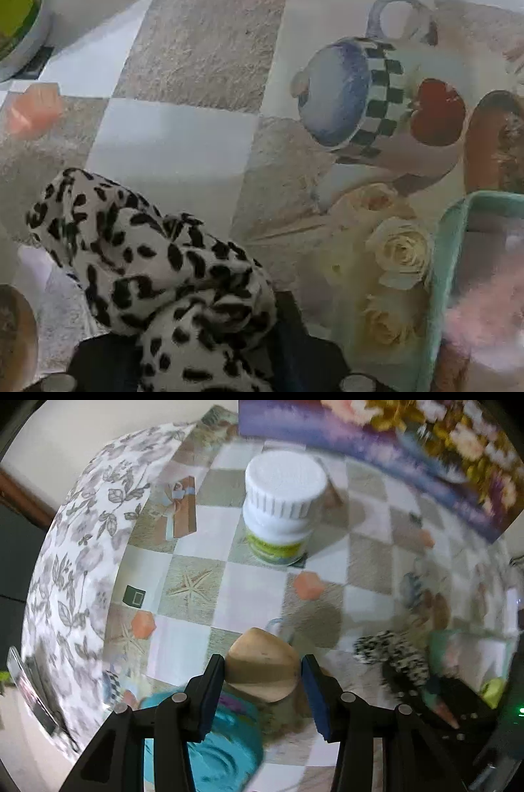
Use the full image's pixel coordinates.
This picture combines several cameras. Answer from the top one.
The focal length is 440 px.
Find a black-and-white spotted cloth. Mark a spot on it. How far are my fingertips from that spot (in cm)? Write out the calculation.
Where the fingertips would meet: pixel (205, 307), depth ≈ 12.9 cm
Black-and-white spotted cloth: pixel (173, 297), depth ≈ 9.4 cm
Ahead = object depth - fingertip depth = 9.4 - 12.9 = -3.5 cm
Right of the fingertips ≈ -0.7 cm
Down from the fingertips ≈ -1.2 cm
Straight-line distance = √(ahead² + right² + down²) = √((-3.5)² + (-0.7)² + (-1.2)²) = 3.8 cm
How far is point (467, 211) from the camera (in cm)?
9.2
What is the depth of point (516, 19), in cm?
13.5
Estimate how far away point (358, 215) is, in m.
0.132
